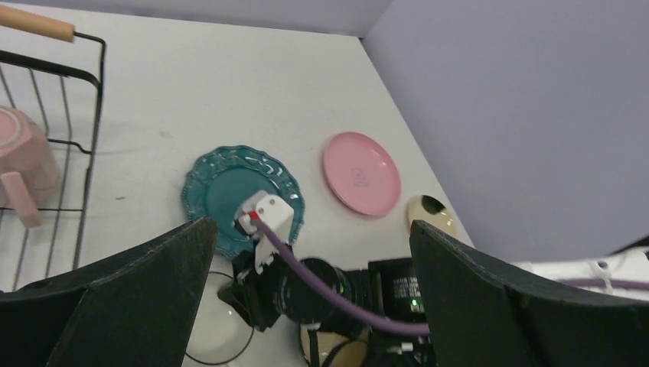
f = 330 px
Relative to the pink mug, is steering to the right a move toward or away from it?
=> away from
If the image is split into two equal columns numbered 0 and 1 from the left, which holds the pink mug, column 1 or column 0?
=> column 0
